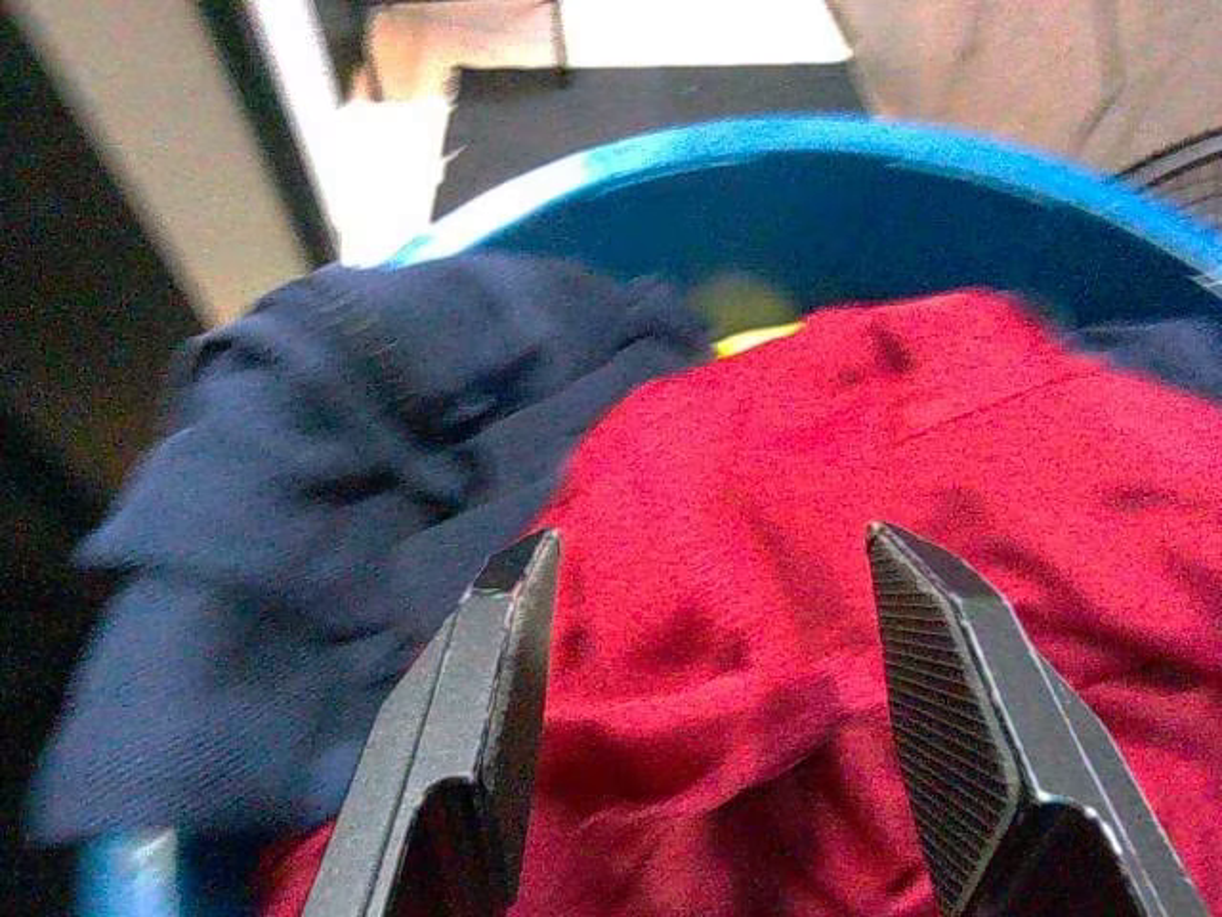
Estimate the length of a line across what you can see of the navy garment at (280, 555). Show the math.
True size: about 14.3 cm
Edge pixels: (49, 842), (521, 259)
Size in pixels = sqrt((521 - 49)^2 + (842 - 259)^2) = 750 px
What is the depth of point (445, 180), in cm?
126.3
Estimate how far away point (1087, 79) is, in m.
0.876
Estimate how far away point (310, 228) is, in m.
0.978
